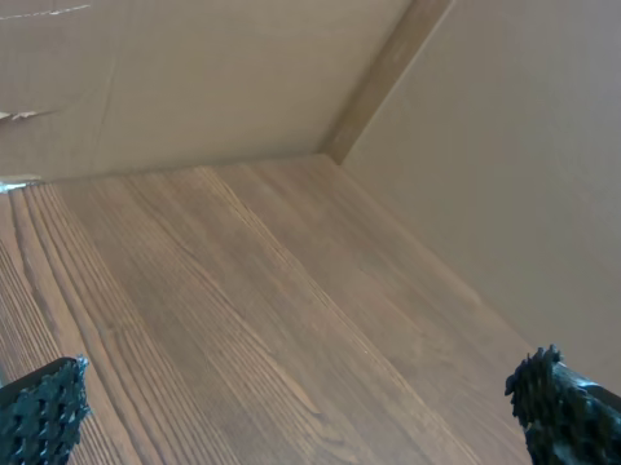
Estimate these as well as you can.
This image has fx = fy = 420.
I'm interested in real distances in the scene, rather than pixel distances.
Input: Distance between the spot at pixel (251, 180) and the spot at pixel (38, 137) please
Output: About 383 millimetres.
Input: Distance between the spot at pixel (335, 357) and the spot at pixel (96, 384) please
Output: About 307 millimetres.
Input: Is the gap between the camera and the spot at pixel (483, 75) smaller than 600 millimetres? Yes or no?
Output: No.
